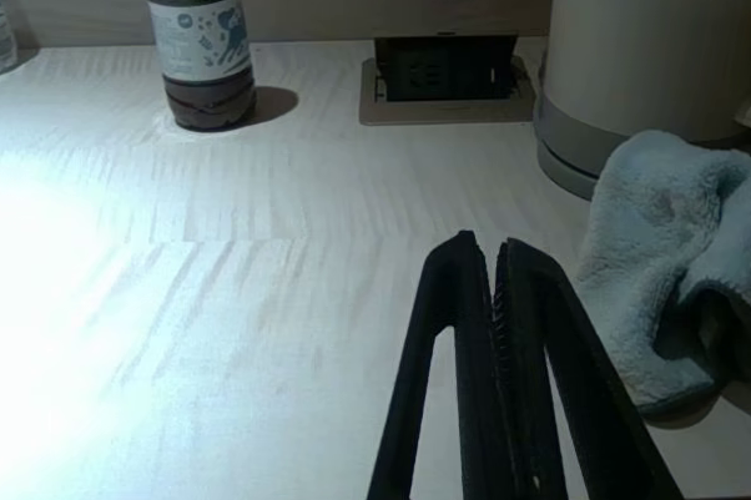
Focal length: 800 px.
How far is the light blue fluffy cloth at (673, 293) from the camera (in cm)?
39.4
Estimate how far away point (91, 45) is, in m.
0.72
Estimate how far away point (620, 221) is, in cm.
39.4
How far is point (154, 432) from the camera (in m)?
0.36
